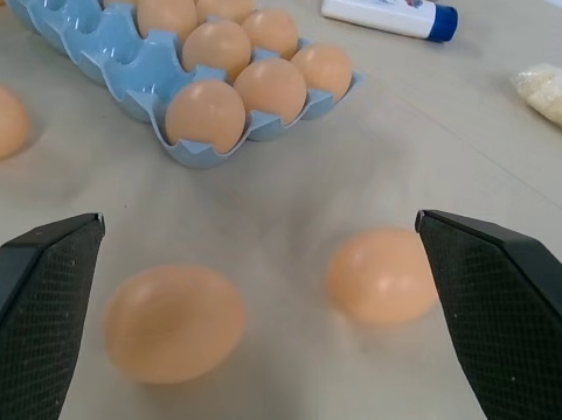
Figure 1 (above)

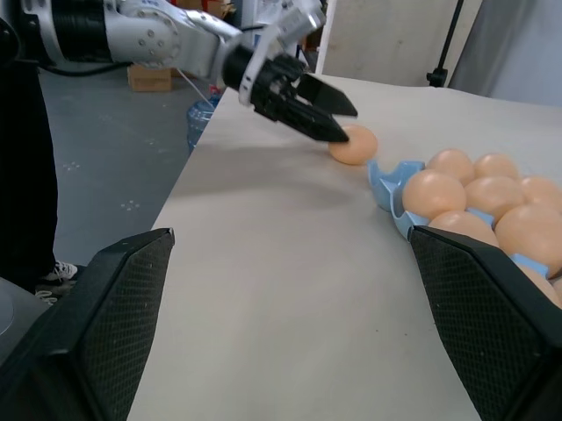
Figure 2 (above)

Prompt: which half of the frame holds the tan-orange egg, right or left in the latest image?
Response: right

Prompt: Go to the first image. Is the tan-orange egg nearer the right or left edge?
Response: left

